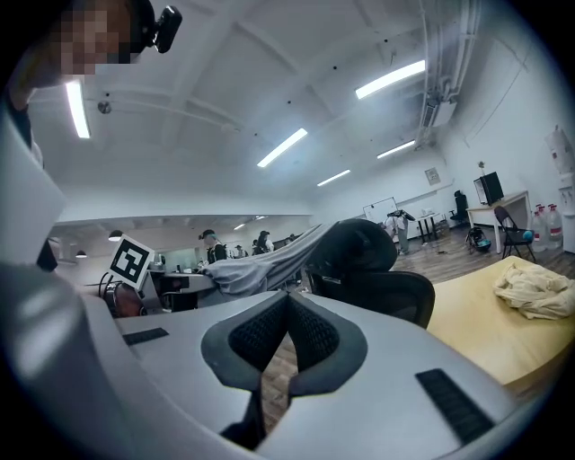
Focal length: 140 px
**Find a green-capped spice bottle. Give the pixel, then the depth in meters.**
I don't see any green-capped spice bottle in this image.

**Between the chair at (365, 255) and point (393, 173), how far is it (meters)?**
roughly 5.15 meters

